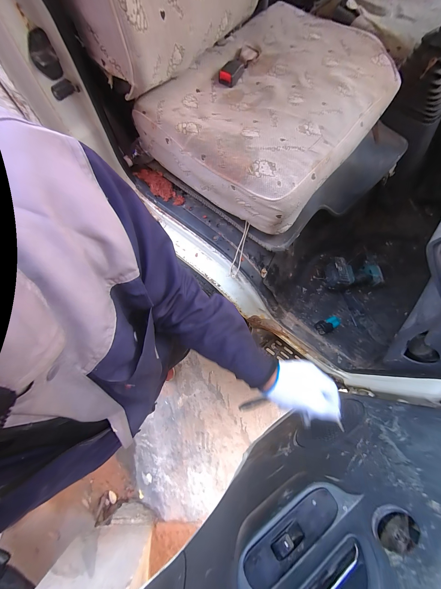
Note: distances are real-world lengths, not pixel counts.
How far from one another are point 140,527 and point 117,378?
127.5 centimetres

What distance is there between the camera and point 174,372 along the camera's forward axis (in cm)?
135.0

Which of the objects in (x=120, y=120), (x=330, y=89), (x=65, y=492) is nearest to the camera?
(x=330, y=89)

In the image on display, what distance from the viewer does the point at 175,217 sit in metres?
0.699

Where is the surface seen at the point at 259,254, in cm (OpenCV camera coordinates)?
(12.7, -12.8, 69.1)

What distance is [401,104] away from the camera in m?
0.649

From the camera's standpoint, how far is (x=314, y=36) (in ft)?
2.098

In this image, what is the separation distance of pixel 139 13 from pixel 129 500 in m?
1.867

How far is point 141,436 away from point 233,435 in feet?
1.739

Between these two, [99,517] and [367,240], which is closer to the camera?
[367,240]

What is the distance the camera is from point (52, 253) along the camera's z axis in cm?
16.4

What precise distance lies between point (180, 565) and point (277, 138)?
90.6 centimetres

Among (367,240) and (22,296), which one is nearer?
(22,296)

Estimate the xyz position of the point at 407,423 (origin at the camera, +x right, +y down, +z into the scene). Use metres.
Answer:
(0.319, 0.220, 0.365)

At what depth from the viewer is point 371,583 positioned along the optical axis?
0.222 meters

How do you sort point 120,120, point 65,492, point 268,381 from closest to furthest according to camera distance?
point 268,381
point 120,120
point 65,492

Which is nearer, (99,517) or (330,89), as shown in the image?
(330,89)

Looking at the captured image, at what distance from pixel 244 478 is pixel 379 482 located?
336mm

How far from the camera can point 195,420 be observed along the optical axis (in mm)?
1253

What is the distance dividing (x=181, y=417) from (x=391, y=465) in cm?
116.8

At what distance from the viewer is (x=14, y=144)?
0.145 m

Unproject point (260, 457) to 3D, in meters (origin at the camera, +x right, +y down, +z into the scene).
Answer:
(0.105, 0.429, 0.564)

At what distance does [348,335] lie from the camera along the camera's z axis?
0.812 m
